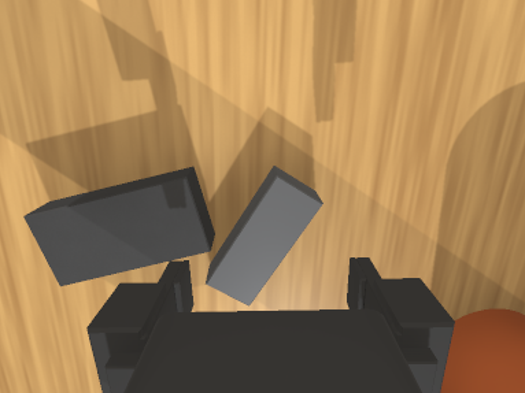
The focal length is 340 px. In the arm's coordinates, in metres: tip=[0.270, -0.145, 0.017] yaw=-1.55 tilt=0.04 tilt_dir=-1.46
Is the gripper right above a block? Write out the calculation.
Block: pixel (262, 236)
Where the gripper would land: (266, 250)
Gap right in the image ≈ -0.002 m
Gap up in the image ≈ 0.008 m
Image right, in the arm's axes = (cos(yaw), sin(yaw)) = (cos(-1.55), sin(-1.55)) = (0.021, -1.000)
Image up, in the arm's axes = (-sin(yaw), cos(yaw)) = (1.000, 0.021)
Move = gap right × image right + gap up × image up = -0.002 × (0.021, -1.000) + 0.008 × (1.000, 0.021) = (0.008, 0.002) m
New position = tip + move = (0.270, -0.145) + (0.008, 0.002) = (0.278, -0.143) m
Length of the move = √(0.008² + 0.002²) = 0.008 m
Lined up (within 0.02 m)? 0.008 < 0.02, so yes
